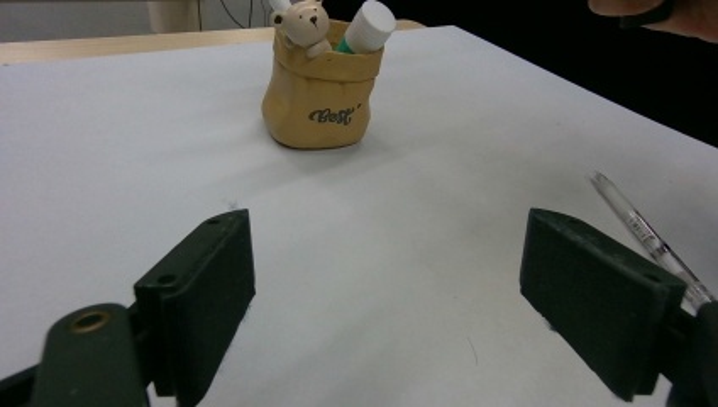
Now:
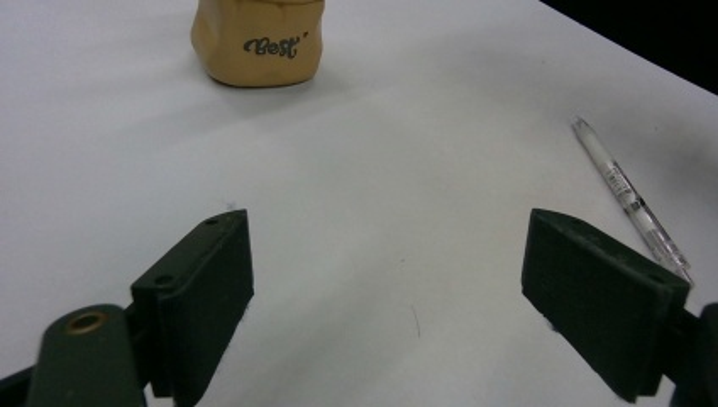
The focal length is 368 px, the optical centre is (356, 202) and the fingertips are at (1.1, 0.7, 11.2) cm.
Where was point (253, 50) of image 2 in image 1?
[316, 118]
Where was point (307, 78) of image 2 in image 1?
[356, 141]
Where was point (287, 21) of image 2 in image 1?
[345, 95]
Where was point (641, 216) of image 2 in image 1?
[668, 259]
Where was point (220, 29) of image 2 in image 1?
[291, 102]
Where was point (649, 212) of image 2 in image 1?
[675, 256]
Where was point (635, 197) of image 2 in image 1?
[660, 243]
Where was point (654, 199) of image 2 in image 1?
[678, 245]
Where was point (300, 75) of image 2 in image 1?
[351, 138]
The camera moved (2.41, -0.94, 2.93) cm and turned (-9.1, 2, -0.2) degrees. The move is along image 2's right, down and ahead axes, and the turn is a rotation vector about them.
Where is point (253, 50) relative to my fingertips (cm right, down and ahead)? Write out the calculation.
Same point in image 1: (316, 118)
Lens distortion: small
With the camera's turn undone = (316, 118) rotated by (9.1, -2, 0.2) degrees = (301, 53)
Parallax in x = 301 − 253 = 48 px
Pixels from centre = 301 − 356 = -55 px
Depth = (focal length × move right − pixels from centre × move ahead) / parallax = (368 × 2.41 − (-55) × 2.93) / 48 = (886.88 − (-161.15)) / 48 = 1048.03 / 48 = 21.8 cm
Right of the camera ≈ -6.2 cm
Down from the camera ≈ -9.2 cm
From the fingertips = (right, down, depth) − fingertips = (-6.2, -9.2, 21.8) − (1.1, 0.7, 11.2) = (-7.3, -9.9, 10.6) cm
If I closed now, would that point be between the fingertips? no
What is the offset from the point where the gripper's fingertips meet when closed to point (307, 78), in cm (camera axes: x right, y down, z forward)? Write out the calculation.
Same point in image 1: (356, 141)
Lens distortion: small
With the camera's turn undone = (356, 141) rotated by (9.1, -2, 0.2) degrees = (343, 79)
Parallax in x = 343 − 307 = 36 px
Pixels from centre = 343 − 356 = -13 px
Depth = (focal length × move right − pixels from centre × move ahead) / parallax = (368 × 2.41 − (-13) × 2.93) / 36 = (886.88 − (-38.09)) / 36 = 924.97 / 36 = 25.7 cm
Right of the camera = (x − centre x) × depth / focal length = (307 − 356) × 25.7 / 368 = -3.4 cm
Down from the camera = (y − centre y) × depth / focal length = (78 − 202) × 25.7 / 368 = -8.7 cm
From the fingertips = (right, down, depth) − fingertips = (-3.4, -8.7, 25.7) − (1.1, 0.7, 11.2) = (-4.5, -9.4, 14.5) cm
If I closed now, would that point be between the fingertips? no
